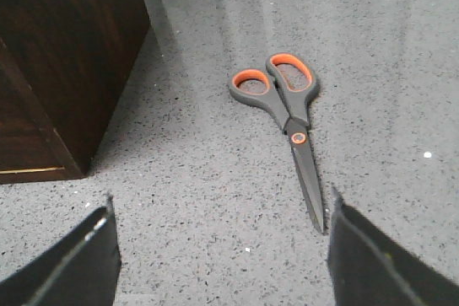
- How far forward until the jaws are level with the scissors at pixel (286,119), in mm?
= 220
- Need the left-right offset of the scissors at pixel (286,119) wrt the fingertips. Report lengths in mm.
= right 52
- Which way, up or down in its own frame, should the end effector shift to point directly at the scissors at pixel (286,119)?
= down
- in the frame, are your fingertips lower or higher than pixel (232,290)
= higher
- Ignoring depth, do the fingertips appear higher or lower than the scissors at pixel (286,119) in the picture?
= lower
